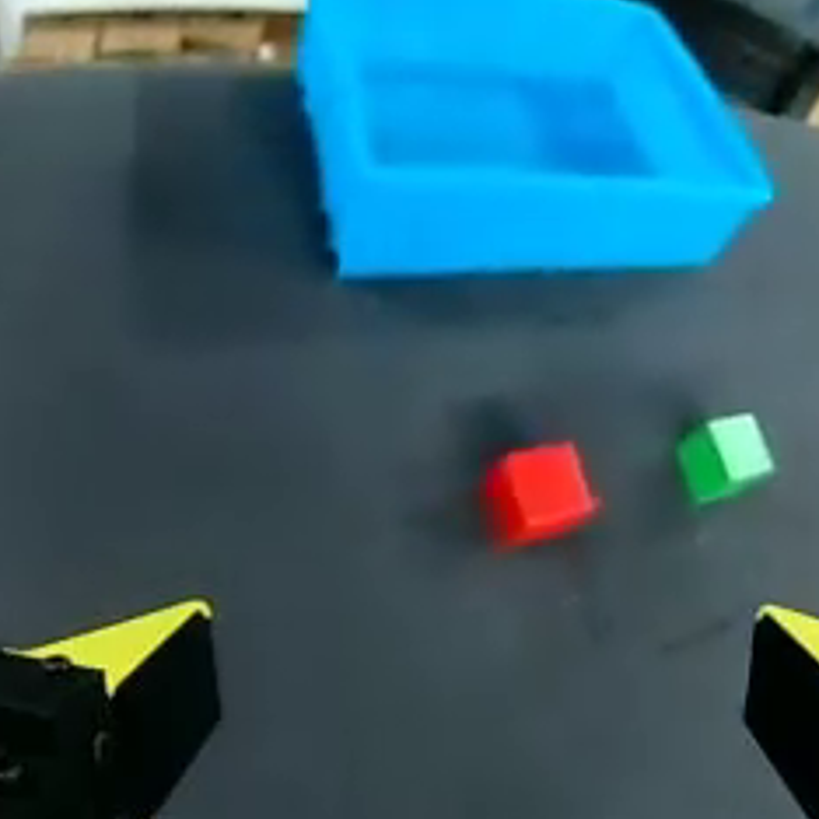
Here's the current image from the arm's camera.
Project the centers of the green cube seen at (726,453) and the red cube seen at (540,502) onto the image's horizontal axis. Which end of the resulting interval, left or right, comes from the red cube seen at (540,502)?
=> left
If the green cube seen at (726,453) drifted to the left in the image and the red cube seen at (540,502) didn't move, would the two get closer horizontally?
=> yes
